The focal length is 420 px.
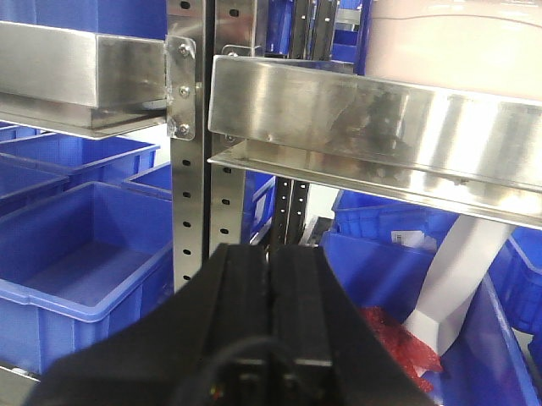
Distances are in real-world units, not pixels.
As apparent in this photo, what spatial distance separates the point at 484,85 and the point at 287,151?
0.987 feet

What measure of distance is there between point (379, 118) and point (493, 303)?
1.906 ft

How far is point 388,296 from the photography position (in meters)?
0.98

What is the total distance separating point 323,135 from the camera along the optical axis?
35.1 centimetres

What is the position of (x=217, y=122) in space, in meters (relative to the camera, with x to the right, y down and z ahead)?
(-0.040, -0.056, 0.374)

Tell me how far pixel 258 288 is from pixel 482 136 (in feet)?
0.95

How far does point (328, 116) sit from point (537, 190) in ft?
0.56

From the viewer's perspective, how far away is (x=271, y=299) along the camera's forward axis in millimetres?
89

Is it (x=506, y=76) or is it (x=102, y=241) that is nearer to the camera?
(x=506, y=76)

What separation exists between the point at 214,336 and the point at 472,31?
0.56 metres

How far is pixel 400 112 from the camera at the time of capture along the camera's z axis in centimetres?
32.9

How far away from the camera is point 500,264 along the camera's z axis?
3.435 ft

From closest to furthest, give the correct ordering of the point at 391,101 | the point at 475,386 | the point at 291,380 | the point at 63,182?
the point at 291,380
the point at 391,101
the point at 475,386
the point at 63,182

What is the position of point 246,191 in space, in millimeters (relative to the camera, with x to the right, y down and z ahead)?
(-20, 10, 553)

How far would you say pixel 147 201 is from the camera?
3.176ft

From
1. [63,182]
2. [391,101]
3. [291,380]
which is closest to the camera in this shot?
[291,380]

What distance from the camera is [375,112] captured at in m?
0.33

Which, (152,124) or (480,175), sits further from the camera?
(152,124)

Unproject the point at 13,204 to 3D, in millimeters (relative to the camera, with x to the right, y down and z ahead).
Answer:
(-514, 42, 868)

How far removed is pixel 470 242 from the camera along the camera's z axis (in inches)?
32.13

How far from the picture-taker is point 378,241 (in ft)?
3.31

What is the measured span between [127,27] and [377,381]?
1.865 ft
